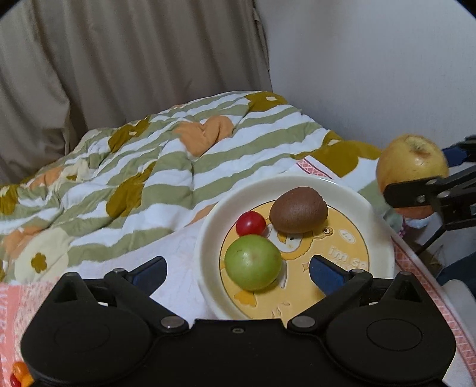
> Suppose a toss meant for the apple at column 412, row 167 hit the green fruit at column 252, row 262 instead. Did it go wide to the left or right of the target, as seen by the camera?
1: left
2: right
1
> The cream plate at column 361, row 206 should sit in the middle of the final image. Adding canvas is not allowed, only trimming: which side, right or left?
1: right
2: left
2
> If the box drawn around the red cherry tomato at column 250, row 224 is expanded until it covers the apple at column 412, row 167 too, which vertical edge of the box stays where it was, the right or left one?
1: left
2: right
1
> Would someone who claims the cream plate at column 361, row 206 lies right of the image centre be mistaken?
1: no
2: yes
1
> Is it correct to say that the apple at column 412, row 167 sits farther from the camera than the brown kiwi at column 298, row 209?
1: yes
2: no
2
